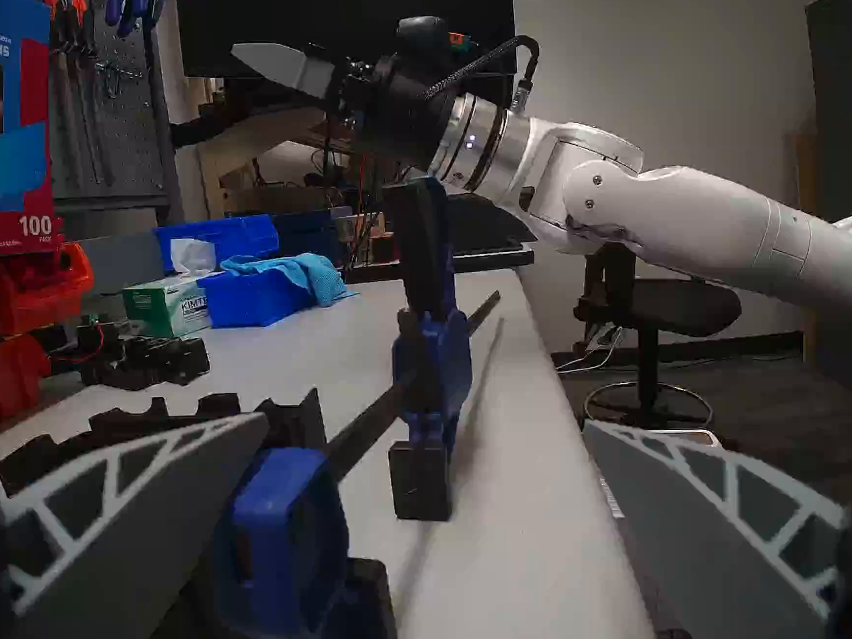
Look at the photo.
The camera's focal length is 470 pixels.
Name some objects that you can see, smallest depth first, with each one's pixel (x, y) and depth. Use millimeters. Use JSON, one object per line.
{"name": "black plastic part", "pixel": [420, 479], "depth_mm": 217}
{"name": "cardboard box", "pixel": [173, 306], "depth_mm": 656}
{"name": "blue plastic bin", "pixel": [265, 297], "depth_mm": 663}
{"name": "blue cloth", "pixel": [315, 273], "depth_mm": 738}
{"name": "blue plastic bin", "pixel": [254, 236], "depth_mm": 788}
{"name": "black stool", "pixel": [693, 307], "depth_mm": 1450}

